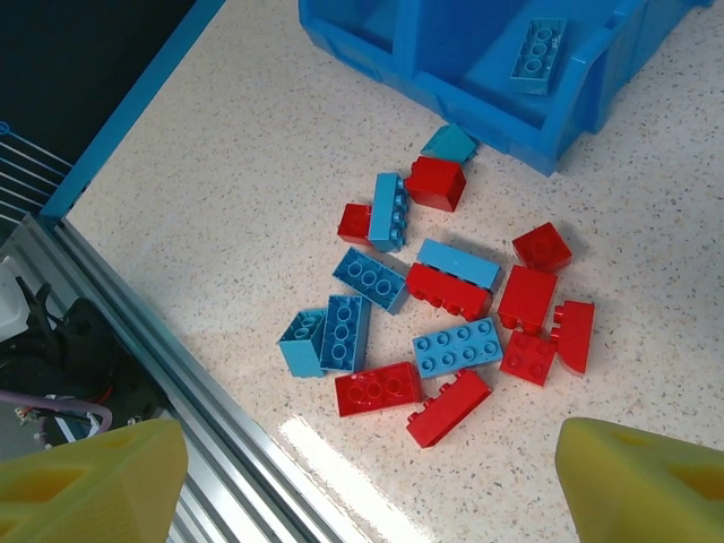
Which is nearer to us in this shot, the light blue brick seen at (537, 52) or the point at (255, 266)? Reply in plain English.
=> I'd say the light blue brick seen at (537, 52).
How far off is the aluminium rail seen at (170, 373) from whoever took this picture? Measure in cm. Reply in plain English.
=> The camera is 45.6 cm from the aluminium rail seen at (170, 373).
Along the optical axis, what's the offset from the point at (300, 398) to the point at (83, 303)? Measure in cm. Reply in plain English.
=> Around 13.4 cm, I think.
